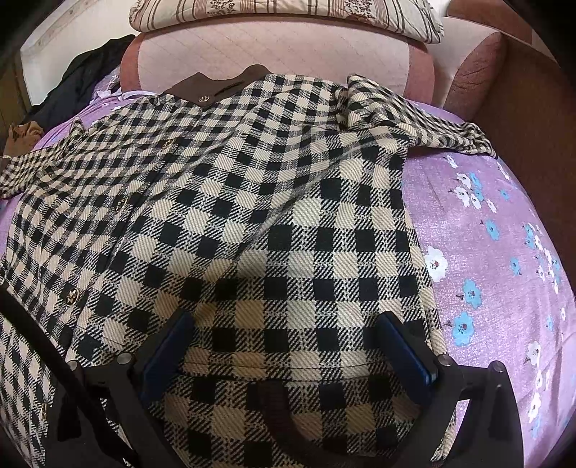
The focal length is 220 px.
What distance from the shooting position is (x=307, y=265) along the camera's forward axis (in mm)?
114

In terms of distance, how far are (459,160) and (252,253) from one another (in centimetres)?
27.7

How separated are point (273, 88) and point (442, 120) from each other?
287 mm

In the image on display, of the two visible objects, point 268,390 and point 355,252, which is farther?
point 355,252

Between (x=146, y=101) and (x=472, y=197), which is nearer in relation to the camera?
(x=472, y=197)

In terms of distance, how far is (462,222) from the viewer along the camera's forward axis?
150 mm

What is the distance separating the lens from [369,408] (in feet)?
0.269

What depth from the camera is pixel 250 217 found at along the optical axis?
152 mm

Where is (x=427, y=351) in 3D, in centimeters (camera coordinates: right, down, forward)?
(5.7, 4.2, 6.8)

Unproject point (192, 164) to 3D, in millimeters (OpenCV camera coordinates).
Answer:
(-78, -70, 166)

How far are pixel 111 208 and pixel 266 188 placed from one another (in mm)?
139

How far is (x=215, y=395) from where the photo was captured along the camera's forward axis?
86 mm

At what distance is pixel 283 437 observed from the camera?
7.5 cm

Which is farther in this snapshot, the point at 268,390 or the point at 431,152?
the point at 431,152

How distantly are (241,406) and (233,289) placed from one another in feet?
0.204

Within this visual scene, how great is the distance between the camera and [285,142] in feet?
0.646

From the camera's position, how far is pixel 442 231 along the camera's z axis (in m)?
0.145
